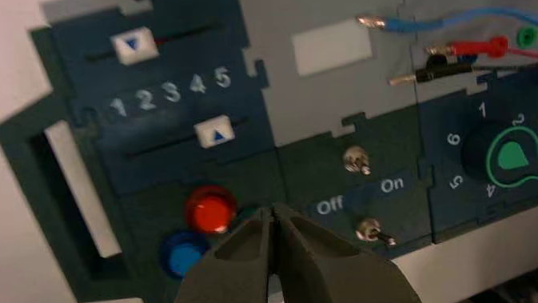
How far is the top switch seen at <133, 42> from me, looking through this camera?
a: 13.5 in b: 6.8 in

b

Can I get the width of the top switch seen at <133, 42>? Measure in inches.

0.8 in.

